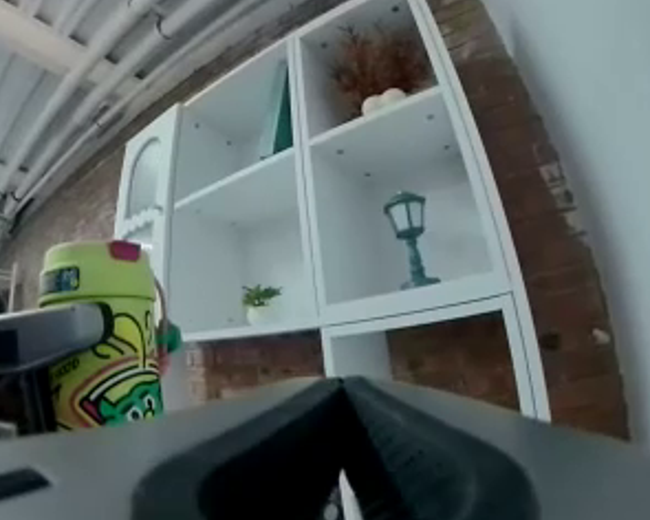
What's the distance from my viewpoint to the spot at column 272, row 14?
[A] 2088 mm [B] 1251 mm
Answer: B
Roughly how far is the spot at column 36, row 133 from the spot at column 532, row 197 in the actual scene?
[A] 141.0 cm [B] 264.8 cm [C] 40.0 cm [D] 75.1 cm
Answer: B
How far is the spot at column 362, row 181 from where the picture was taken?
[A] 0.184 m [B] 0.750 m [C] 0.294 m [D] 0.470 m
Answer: B
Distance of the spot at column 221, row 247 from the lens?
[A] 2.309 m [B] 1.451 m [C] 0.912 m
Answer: C
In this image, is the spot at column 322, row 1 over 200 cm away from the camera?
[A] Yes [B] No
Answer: B
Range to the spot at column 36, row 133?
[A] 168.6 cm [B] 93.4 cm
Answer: A
